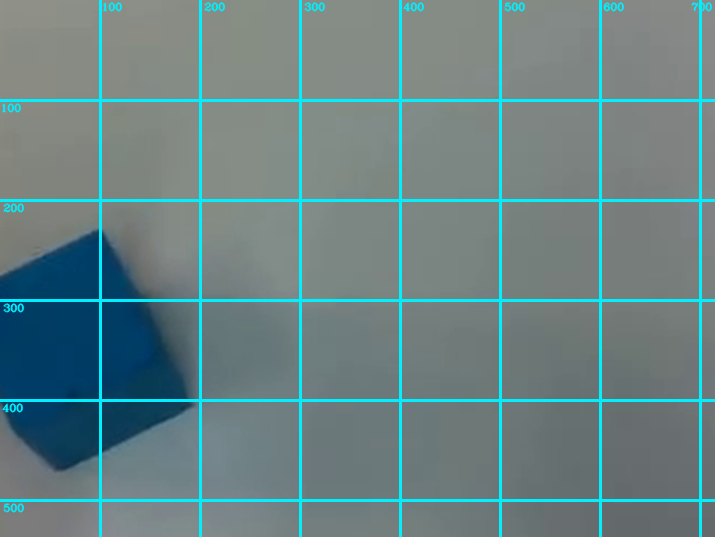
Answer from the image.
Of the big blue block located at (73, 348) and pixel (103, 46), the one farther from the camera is pixel (103, 46).
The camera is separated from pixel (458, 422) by 0.427 meters.
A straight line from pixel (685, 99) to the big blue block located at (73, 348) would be 0.229 meters long.
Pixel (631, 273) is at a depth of 0.446 meters.
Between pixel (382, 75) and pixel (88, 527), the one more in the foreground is pixel (88, 527).
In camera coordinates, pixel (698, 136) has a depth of 0.467 meters.
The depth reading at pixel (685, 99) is 0.473 meters.
